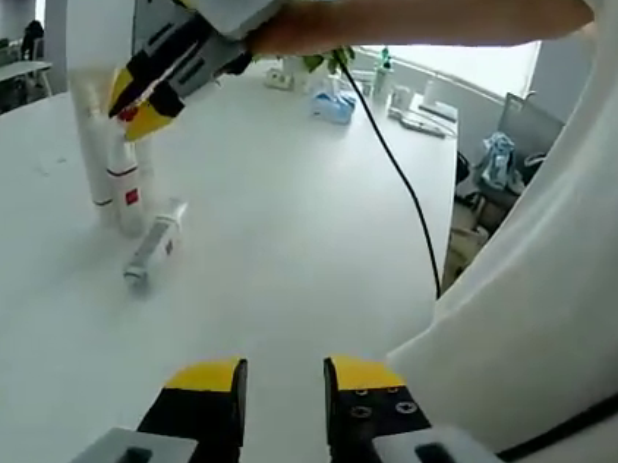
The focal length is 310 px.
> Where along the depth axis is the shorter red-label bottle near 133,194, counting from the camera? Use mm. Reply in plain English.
Seen from the camera, the shorter red-label bottle near 133,194 lies at a depth of 280 millimetres.
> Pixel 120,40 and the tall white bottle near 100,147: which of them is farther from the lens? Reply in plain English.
Between pixel 120,40 and the tall white bottle near 100,147, the greater distance from the camera belongs to pixel 120,40.
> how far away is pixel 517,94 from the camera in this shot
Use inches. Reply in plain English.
The z-distance from the camera to pixel 517,94 is 69.2 inches.
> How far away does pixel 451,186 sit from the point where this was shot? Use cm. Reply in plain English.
Looking through the camera, pixel 451,186 is about 58.7 centimetres away.
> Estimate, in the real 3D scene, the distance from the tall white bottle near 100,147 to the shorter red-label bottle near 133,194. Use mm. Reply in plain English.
Between the tall white bottle near 100,147 and the shorter red-label bottle near 133,194, the distance is 62 millimetres.
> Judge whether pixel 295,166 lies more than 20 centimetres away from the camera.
yes
